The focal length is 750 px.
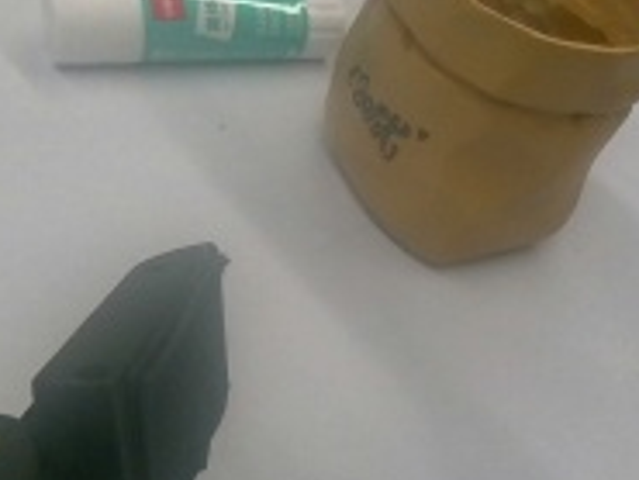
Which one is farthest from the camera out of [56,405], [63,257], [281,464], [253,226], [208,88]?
[208,88]

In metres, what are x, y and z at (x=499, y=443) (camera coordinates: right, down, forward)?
(0.044, 0.049, 0.177)

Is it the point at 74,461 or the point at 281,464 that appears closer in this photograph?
the point at 74,461

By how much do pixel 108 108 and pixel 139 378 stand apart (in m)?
0.175

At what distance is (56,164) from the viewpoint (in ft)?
0.694

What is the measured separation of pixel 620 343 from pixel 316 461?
0.102m

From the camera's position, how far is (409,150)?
7.76 inches

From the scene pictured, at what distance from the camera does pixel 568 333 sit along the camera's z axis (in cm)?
20.9

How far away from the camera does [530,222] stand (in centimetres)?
20.8

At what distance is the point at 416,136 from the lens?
7.62 inches

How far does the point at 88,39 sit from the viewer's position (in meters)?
0.231

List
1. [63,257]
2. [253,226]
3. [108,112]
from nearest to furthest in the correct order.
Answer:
[63,257], [253,226], [108,112]

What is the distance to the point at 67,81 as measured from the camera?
0.238 m

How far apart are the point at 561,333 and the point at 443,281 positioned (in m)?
0.037

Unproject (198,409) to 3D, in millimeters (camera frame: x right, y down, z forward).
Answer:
(-14, 20, 88)

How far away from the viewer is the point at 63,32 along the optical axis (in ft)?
0.749

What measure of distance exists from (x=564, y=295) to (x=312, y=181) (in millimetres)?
83

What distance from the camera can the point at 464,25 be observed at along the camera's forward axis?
0.171 meters

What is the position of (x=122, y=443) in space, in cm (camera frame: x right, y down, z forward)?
(-1.8, 1.9, 7.0)

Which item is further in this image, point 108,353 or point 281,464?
point 281,464

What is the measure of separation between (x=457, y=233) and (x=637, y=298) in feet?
0.226

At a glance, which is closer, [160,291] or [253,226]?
[160,291]

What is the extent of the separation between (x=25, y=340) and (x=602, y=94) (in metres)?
0.143
